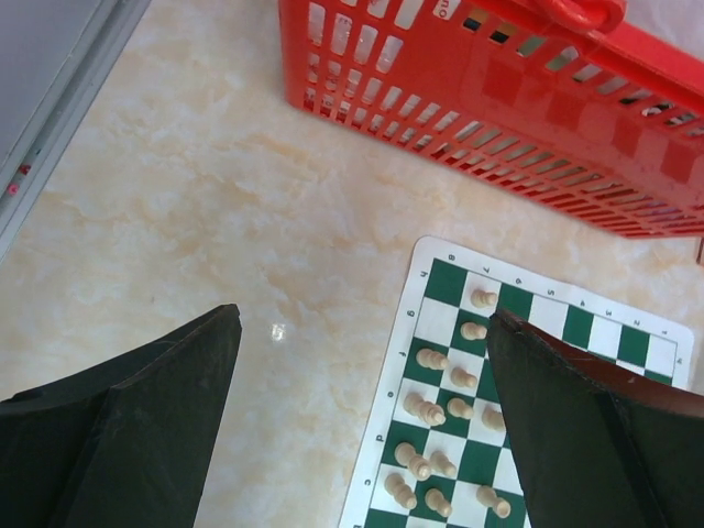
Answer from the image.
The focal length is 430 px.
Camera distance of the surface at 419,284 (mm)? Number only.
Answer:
391
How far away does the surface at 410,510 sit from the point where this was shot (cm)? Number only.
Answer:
36.7
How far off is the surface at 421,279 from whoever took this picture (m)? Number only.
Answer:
0.392
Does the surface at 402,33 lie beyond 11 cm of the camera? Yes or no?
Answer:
Yes
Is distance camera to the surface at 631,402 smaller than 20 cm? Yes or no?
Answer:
Yes
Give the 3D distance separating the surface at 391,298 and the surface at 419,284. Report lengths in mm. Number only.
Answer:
30
